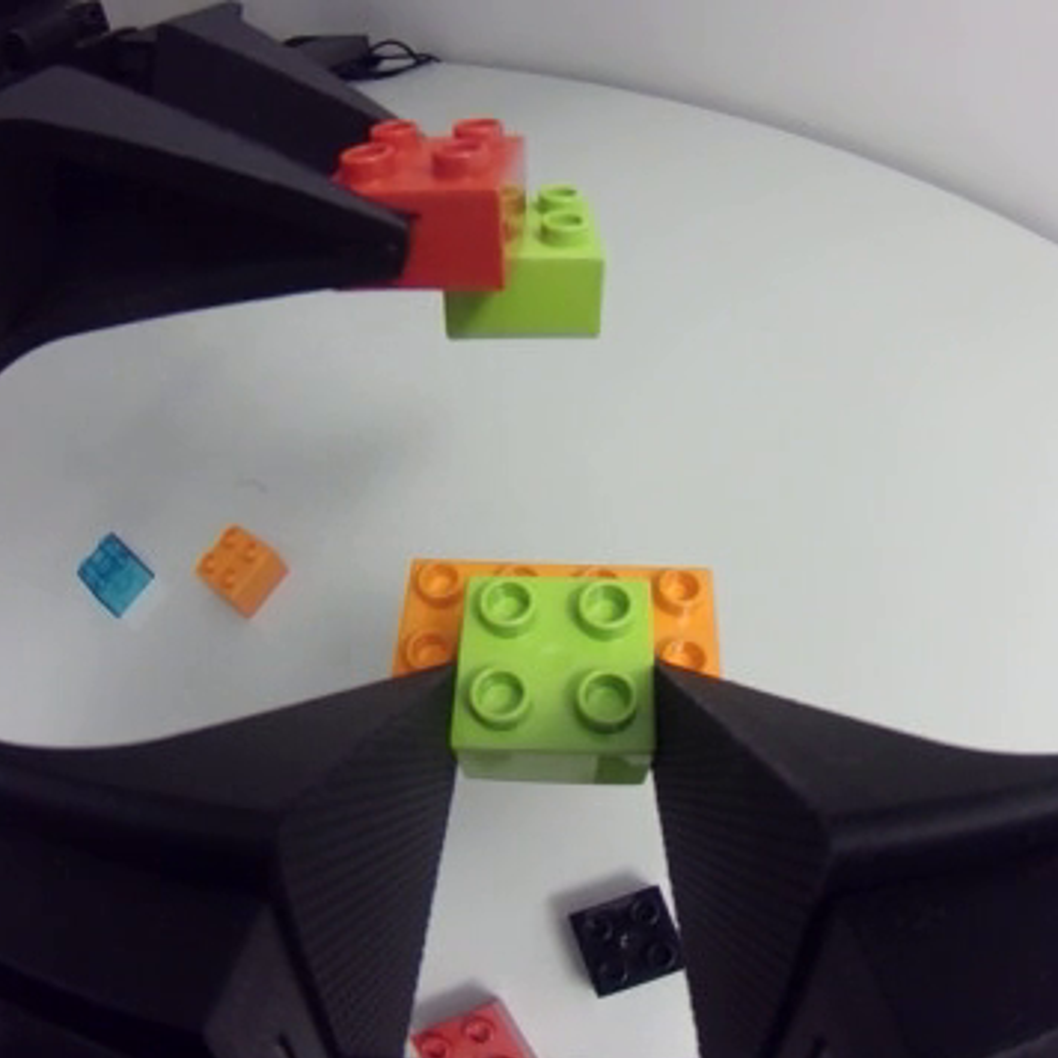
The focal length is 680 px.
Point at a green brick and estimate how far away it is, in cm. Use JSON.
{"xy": [551, 717], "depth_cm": 10.1}
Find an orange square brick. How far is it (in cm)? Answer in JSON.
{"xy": [242, 566], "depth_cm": 28.3}
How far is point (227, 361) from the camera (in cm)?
41.1
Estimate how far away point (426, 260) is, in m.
0.102
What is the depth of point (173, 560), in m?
0.314
